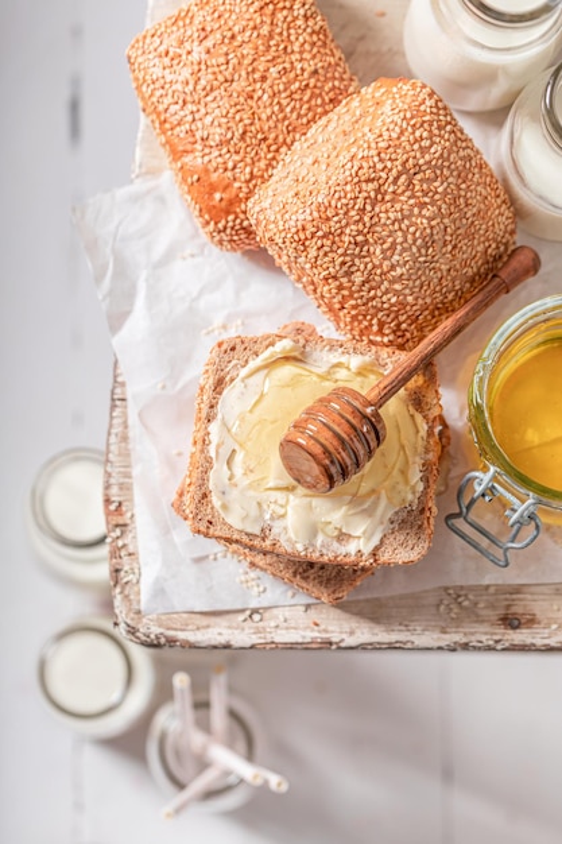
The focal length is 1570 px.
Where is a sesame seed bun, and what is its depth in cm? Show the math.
Pixel: (270, 548)
Edges: (202, 378), (415, 561)
Size in the image = √((415 − 202)² + (561 − 378)²) = 281 px
Actual size ≈ 11.8 cm
Distance = focal length × actual size / size in the image = 1570 × 11.8 / 281 = 65.9 cm
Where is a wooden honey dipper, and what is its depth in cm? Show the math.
Pixel: (360, 417)
Edges: (293, 476), (533, 250)
Size in the image = √((533 − 293)² + (476 − 250)²) = 330 px
Actual size ≈ 12.9 cm
Distance = focal length × actual size / size in the image = 1570 × 12.9 / 330 = 61.4 cm
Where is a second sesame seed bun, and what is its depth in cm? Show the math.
Pixel: (386, 215)
Edges: (369, 88), (402, 347)
Size in the image = √((402 − 369)² + (347 − 88)²) = 261 px
Actual size ≈ 10.8 cm
Distance = focal length × actual size / size in the image = 1570 × 10.8 / 261 = 65.0 cm
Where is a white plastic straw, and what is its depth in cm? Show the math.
Pixel: (183, 724)
Edges: (181, 672), (186, 782)
Size in the image = √((186 − 181)² + (782 − 672)²) = 110 px
Actual size ≈ 5.7 cm
Distance = focal length × actual size / size in the image = 1570 × 5.7 / 110 = 81.4 cm
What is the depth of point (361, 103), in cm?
65.3
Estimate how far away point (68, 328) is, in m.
0.86
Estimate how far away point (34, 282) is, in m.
0.86
